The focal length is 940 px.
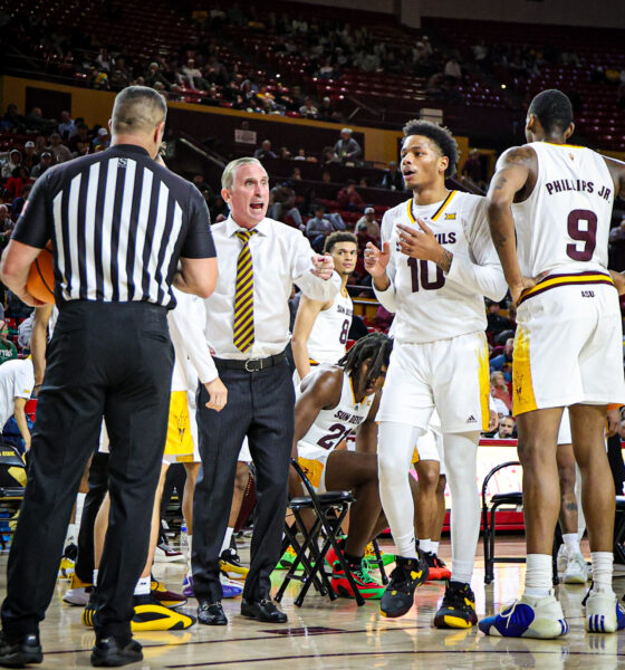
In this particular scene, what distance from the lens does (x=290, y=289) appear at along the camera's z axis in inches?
186

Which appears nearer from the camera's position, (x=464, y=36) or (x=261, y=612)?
(x=261, y=612)

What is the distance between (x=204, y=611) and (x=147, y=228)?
1844mm

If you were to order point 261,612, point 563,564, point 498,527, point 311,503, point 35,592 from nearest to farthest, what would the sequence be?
point 35,592, point 261,612, point 311,503, point 563,564, point 498,527

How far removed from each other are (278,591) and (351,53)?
77.1 feet

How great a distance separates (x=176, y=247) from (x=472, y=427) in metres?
1.70

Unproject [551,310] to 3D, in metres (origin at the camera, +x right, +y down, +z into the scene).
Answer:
(1.02, -0.10, 4.01)

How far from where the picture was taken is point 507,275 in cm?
399

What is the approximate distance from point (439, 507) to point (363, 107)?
63.3ft

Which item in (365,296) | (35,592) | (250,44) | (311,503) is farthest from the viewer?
(250,44)

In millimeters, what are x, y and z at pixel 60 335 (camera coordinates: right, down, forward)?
(-850, 2, 3168)

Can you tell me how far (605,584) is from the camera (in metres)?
3.94

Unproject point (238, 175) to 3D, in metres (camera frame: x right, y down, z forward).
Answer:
(-0.37, -0.79, 4.66)

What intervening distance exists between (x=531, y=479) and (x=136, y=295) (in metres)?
1.84

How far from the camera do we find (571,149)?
4203 mm

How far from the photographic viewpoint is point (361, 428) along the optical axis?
19.2ft

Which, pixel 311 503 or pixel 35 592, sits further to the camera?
pixel 311 503

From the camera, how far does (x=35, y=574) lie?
3.04 m

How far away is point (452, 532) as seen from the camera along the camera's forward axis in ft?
14.0

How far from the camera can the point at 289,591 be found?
5.56 m

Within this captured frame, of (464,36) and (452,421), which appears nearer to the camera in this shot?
(452,421)

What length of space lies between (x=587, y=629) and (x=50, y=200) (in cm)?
276

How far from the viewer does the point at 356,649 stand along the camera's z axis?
11.8 ft
